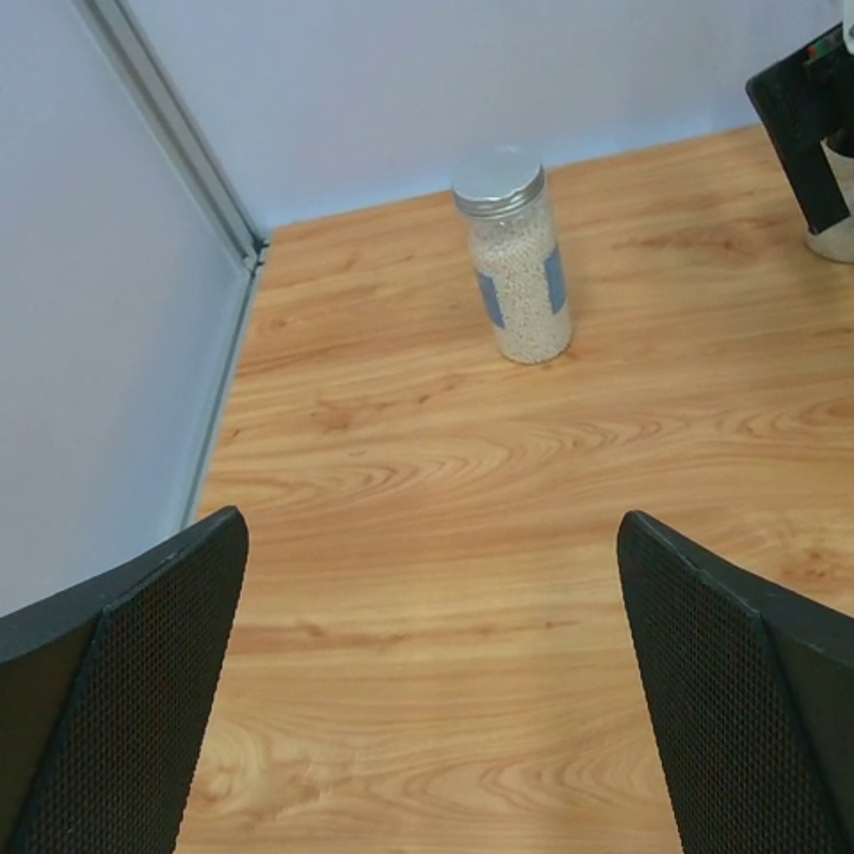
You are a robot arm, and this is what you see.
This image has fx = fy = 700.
Measured left/right from the fingertips, the jar at (502, 200) sits 3.9 centimeters to the right.
Along the camera's viewing axis, the jar at (502, 200) is 41.5 centimeters out.
